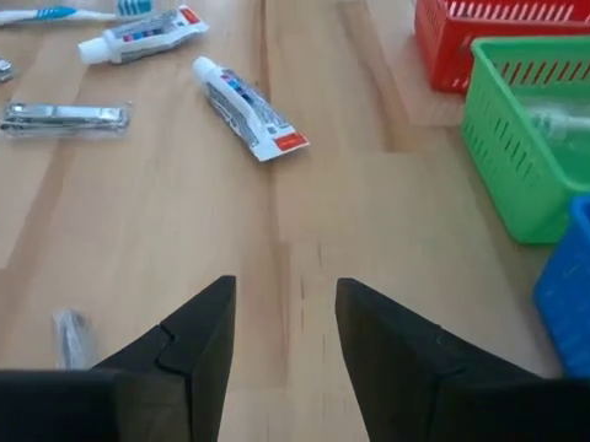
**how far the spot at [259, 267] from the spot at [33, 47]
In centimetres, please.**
27.3 cm

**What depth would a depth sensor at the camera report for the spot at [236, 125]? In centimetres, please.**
24.9 cm

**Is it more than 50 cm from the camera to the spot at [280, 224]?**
No

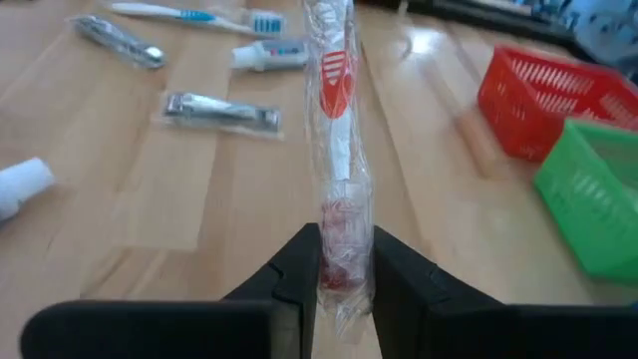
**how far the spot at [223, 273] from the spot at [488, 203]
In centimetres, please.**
20.0 cm

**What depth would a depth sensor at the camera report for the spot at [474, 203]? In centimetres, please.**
24.4 cm

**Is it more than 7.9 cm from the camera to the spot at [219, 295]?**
Yes

